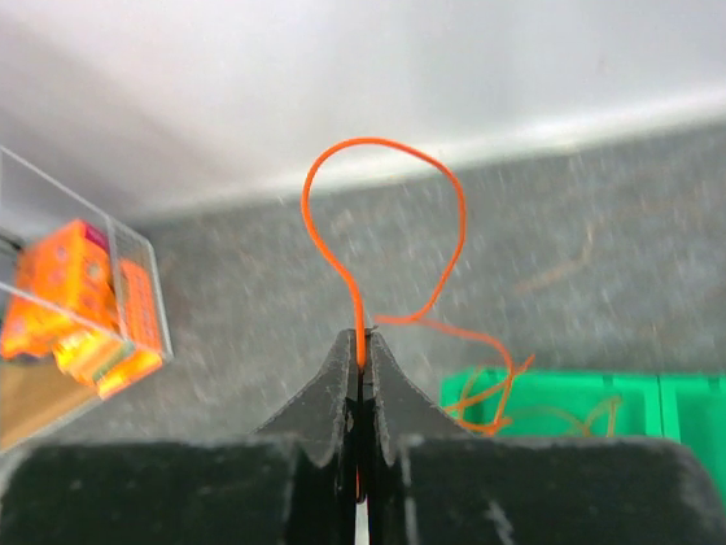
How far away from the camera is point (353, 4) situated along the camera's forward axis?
464 mm

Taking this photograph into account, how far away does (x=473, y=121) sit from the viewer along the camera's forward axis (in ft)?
1.930

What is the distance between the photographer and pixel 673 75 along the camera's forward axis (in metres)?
0.514

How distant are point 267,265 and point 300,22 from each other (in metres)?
0.297

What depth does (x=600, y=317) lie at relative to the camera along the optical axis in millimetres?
485

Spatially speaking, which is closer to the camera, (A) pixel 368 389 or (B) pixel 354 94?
(A) pixel 368 389

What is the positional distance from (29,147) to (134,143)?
147 mm

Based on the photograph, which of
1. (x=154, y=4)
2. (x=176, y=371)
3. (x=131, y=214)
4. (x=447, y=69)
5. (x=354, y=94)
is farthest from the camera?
(x=131, y=214)

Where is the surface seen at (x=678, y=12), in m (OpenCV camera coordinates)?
(0.283, -0.233, 0.452)

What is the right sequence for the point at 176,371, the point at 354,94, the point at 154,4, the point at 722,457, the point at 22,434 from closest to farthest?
the point at 722,457 < the point at 154,4 < the point at 354,94 < the point at 176,371 < the point at 22,434

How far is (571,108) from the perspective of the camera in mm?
561

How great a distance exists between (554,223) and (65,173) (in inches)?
25.97

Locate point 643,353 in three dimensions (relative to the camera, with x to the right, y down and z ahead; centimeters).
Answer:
(25.8, 7.4, 45.8)

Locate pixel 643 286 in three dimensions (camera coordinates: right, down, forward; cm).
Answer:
(27.0, 1.3, 48.2)

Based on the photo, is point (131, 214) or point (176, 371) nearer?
point (176, 371)

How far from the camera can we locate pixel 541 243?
0.537 meters

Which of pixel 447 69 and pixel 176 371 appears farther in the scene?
pixel 176 371

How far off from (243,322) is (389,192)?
0.807ft

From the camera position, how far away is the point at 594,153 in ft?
1.825

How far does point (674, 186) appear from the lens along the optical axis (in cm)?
50.9

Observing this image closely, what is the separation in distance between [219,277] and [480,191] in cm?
35.7

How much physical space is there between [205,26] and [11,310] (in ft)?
1.265

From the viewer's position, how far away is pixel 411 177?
63.4 cm
